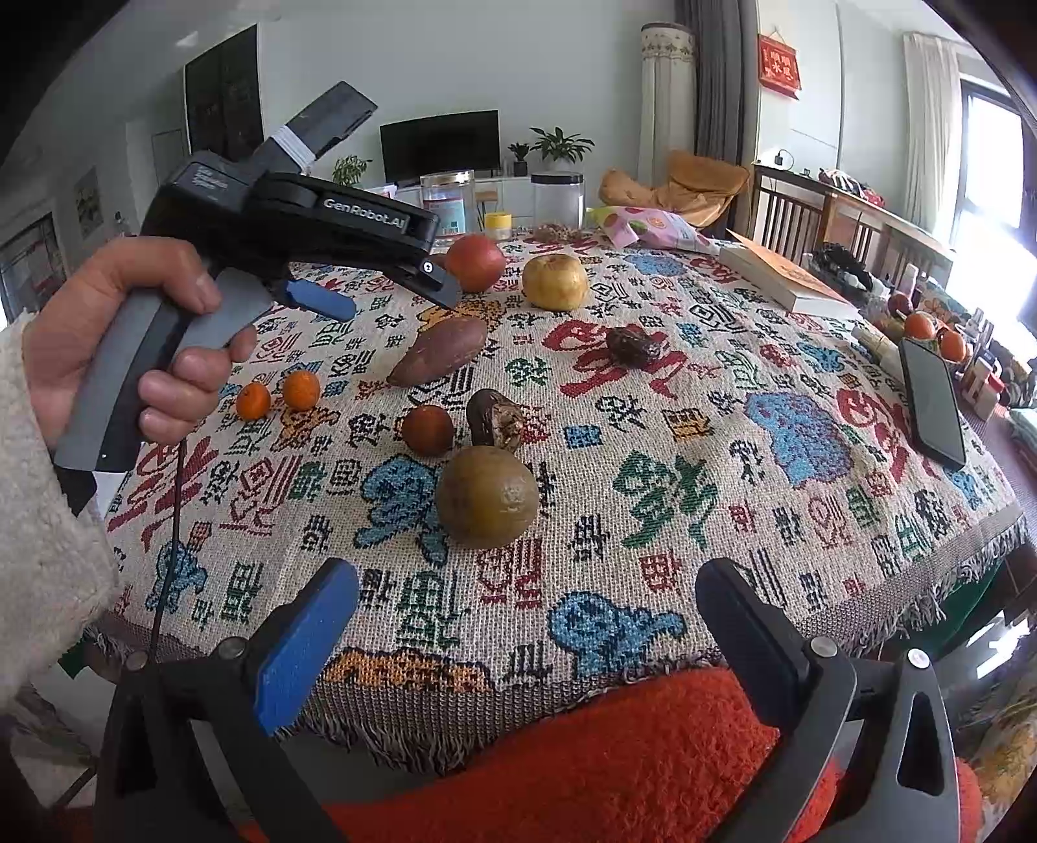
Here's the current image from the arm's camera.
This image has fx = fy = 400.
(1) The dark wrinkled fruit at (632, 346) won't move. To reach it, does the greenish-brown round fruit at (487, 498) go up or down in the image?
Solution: up
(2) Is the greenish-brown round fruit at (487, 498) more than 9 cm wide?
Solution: no
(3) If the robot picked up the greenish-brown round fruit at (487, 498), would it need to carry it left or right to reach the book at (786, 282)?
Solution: right
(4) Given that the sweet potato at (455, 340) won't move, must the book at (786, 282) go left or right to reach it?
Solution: left
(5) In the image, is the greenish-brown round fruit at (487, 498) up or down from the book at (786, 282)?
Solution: down
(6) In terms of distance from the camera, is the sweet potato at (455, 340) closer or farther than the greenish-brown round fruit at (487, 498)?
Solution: farther
